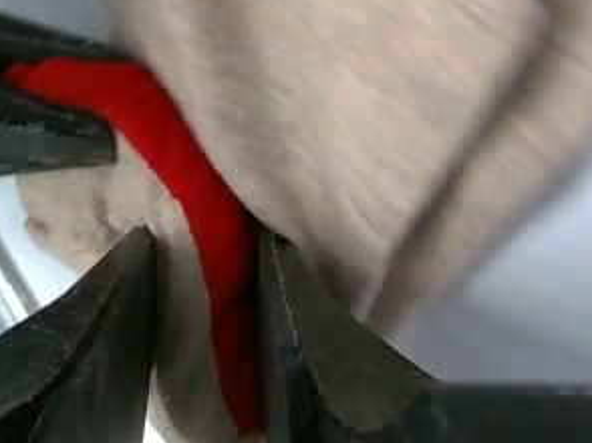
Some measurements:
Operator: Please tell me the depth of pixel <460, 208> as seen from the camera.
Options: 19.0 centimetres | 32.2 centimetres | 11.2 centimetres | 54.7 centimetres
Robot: 11.2 centimetres
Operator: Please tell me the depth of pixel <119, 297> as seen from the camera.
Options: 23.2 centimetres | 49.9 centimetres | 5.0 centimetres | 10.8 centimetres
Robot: 10.8 centimetres
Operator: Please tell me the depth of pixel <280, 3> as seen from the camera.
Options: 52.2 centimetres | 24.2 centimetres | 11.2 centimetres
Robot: 11.2 centimetres
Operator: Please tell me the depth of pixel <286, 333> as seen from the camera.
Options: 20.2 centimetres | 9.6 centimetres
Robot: 9.6 centimetres
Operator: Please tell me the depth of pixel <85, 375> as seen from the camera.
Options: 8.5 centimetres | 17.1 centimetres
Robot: 8.5 centimetres
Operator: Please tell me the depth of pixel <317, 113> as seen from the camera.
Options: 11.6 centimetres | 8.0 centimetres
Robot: 11.6 centimetres
